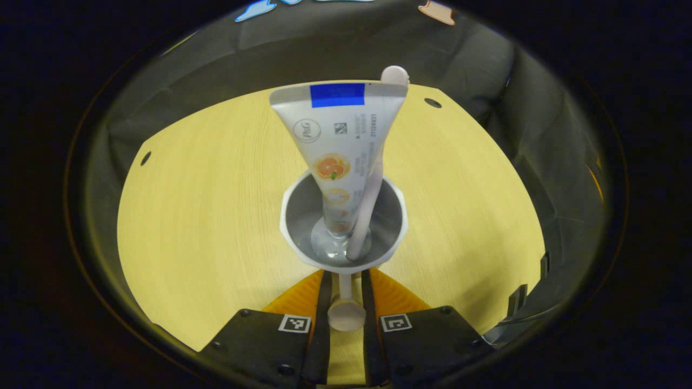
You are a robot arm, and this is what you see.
> Please tell me the depth of the toothpaste tube at x=338, y=135 as seen from the camera. Use millimetres.
56
> Give me the depth of the light toothbrush at x=370, y=194. Use millimetres.
102
> Estimate the camera's range to the yellow wooden tabletop at x=205, y=205. Use millimetres.
225
> How far off is the yellow wooden tabletop at x=205, y=205 from the toothpaste tube at x=338, y=135? Use millimetres.
294
> Give me the depth of the spot at x=327, y=260. Use millimetres.
133
> How far is the spot at x=477, y=199 located from the spot at x=250, y=230? Use millimetres.
412
